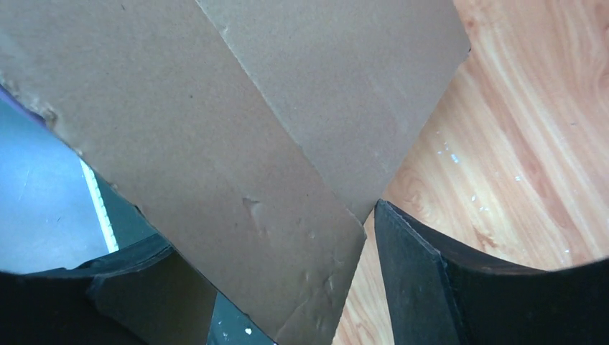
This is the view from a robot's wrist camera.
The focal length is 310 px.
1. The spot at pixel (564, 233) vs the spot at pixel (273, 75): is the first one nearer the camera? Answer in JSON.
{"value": false}
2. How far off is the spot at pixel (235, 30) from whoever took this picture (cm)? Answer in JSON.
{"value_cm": 10.4}
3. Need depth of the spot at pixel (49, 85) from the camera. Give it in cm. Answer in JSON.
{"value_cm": 7.1}
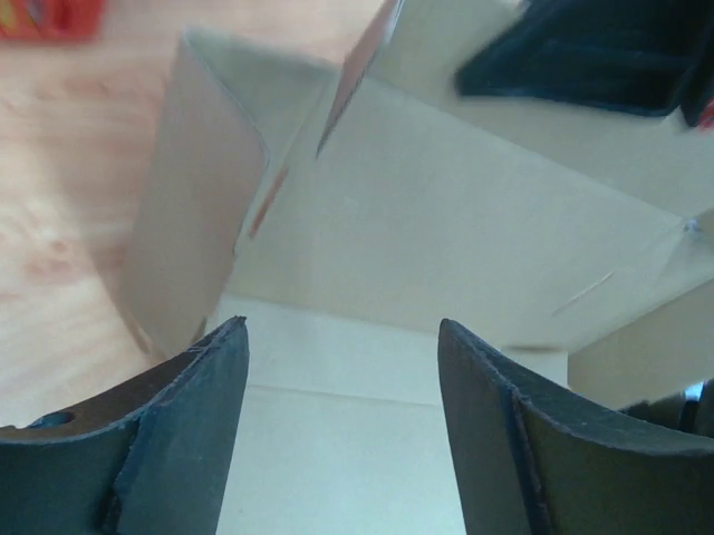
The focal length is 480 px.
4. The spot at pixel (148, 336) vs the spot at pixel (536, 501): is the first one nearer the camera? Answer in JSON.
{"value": false}
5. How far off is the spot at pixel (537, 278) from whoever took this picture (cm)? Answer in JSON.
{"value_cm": 35.1}
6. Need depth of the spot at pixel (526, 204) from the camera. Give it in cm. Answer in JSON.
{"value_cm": 28.1}
